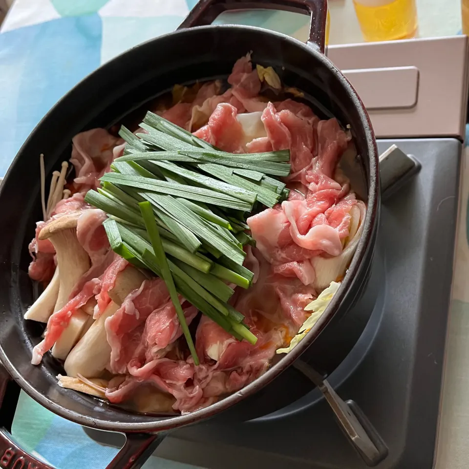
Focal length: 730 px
3D distance between the enoki mushroom at [53, 188] and the king oyster mushroom at [68, 274] (mm) = 64
lens-to-king oyster mushroom at [68, 274] distance (mm) = 425
the enoki mushroom at [53, 188] distance from lens (mm) = 457
